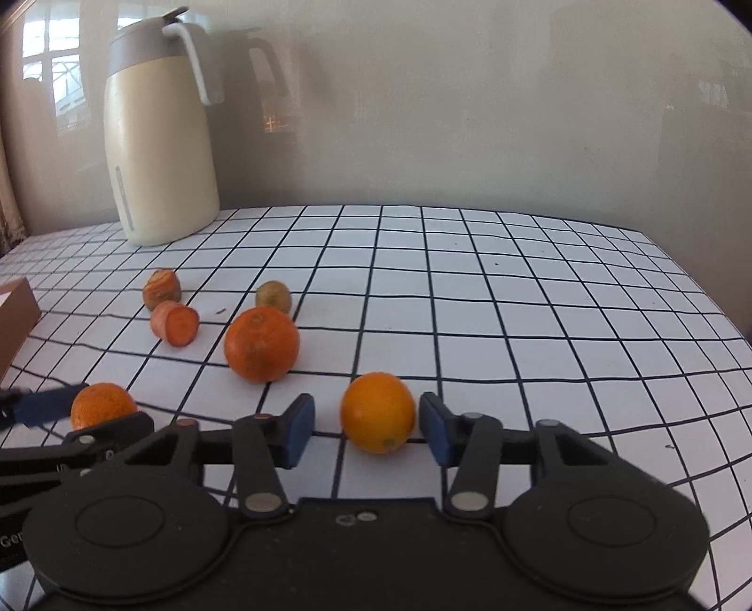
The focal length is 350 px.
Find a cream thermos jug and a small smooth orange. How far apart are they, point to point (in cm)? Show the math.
Cream thermos jug: at (163, 79), depth ≈ 26.3 cm
Small smooth orange: at (377, 408), depth ≈ 13.0 cm
Gap across the image ≈ 36.6 cm
Depth gap = 26.3 − 13.0 = 13.3 cm
Distance = √(gap across the image² + depth gap²) = √(36.6² + 13.3²) = 38.9 cm
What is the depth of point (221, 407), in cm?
18.0
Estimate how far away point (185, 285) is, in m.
0.286
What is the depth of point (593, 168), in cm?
38.2
